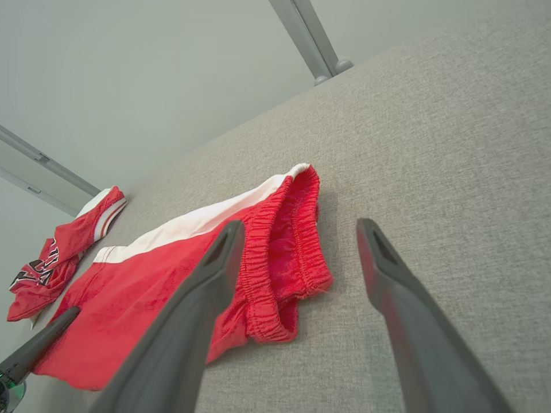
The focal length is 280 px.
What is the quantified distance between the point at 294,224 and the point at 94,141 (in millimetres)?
942

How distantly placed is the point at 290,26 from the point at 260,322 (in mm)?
605

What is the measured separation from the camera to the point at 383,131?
22.8cm

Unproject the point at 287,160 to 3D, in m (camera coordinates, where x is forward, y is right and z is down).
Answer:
(0.283, 0.013, -0.046)

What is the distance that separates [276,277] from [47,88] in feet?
3.049

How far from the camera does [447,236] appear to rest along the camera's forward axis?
0.502ft

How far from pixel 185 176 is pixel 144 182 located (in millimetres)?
158

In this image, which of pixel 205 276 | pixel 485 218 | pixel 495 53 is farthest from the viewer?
pixel 495 53

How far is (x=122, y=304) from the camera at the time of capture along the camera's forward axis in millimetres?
268

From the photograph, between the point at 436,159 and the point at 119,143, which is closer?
the point at 436,159

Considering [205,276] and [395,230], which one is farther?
[395,230]

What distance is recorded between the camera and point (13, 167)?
0.908m

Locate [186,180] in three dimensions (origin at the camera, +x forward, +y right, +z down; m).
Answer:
(0.409, -0.125, -0.036)

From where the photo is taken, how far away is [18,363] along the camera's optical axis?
268 mm

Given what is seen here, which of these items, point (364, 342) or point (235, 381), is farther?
point (235, 381)

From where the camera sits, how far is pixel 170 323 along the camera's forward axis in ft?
0.218

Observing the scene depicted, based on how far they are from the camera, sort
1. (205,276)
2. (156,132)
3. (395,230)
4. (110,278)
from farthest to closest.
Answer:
(156,132) → (110,278) → (395,230) → (205,276)

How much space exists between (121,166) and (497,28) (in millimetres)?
1030

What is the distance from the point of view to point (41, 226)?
3.058 ft

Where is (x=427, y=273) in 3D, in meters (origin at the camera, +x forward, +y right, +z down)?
(0.149, 0.083, 0.037)

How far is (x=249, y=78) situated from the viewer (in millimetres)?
675

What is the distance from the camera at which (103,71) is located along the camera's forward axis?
2.336ft

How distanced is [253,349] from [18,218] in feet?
3.446
